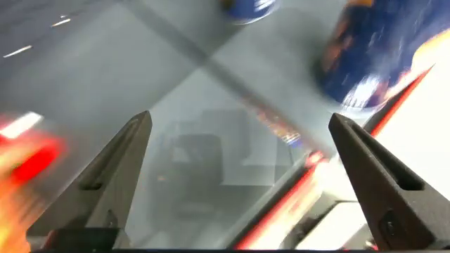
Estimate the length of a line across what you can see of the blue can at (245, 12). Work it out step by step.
Real size ≈ 5.1 cm
Edge pixels: (225, 12), (271, 12)
Size in the image = 271 − 225 = 46 px
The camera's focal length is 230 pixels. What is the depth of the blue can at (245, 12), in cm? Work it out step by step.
Distance = focal length × real size ÷ size in the image = 230 × 5.1 ÷ 46 = 25.5 cm
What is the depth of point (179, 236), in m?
0.176
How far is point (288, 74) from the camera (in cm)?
22.2
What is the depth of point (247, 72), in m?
0.228
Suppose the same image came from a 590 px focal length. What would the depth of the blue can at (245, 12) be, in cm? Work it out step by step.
Distance = focal length × real size ÷ size in the image = 590 × 5.1 ÷ 46 = 65.4 cm
